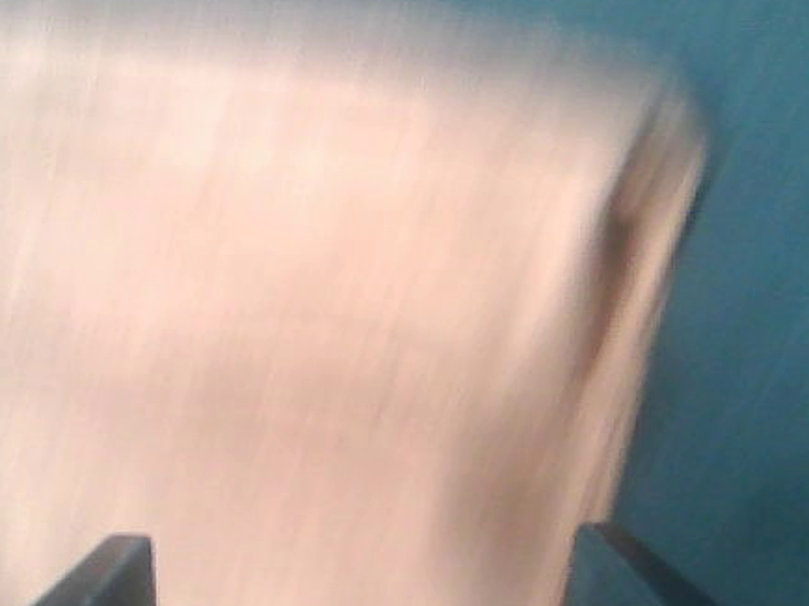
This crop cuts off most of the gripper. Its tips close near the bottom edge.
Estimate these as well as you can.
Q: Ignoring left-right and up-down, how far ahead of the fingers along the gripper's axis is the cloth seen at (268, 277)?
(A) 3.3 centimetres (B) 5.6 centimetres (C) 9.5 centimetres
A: (C) 9.5 centimetres
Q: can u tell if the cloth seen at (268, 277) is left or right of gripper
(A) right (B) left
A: (B) left
